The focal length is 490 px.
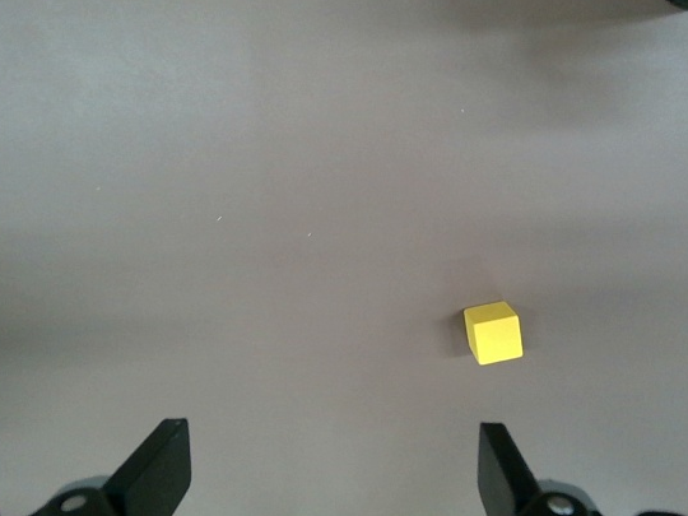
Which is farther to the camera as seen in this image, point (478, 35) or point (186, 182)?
point (186, 182)

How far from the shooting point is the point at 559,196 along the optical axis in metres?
0.530

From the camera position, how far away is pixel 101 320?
57.8 centimetres

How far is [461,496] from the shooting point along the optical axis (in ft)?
2.063

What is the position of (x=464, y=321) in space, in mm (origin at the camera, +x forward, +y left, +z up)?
(569, -141, -74)

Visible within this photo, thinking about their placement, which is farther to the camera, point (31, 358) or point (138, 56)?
point (31, 358)

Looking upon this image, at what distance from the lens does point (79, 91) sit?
0.515 metres

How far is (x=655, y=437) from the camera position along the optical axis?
602mm

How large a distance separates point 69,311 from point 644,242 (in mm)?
659

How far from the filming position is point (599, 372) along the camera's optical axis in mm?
581

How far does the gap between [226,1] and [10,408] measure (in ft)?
1.739

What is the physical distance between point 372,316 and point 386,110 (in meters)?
0.230

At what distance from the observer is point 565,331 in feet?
1.868

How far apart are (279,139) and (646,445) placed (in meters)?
0.588

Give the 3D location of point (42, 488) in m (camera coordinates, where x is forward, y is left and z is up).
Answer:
(0.636, 0.377, -0.289)

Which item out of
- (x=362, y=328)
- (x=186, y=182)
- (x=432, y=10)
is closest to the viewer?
(x=432, y=10)

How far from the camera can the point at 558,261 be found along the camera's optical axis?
54.8 centimetres

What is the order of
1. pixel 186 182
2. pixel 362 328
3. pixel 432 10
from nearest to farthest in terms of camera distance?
pixel 432 10, pixel 186 182, pixel 362 328

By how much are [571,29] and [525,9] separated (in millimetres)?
52

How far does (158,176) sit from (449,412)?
0.432 metres

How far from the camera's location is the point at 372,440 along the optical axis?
611 millimetres

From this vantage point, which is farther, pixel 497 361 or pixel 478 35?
pixel 497 361

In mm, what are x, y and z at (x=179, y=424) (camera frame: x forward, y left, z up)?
(149, 49, -50)
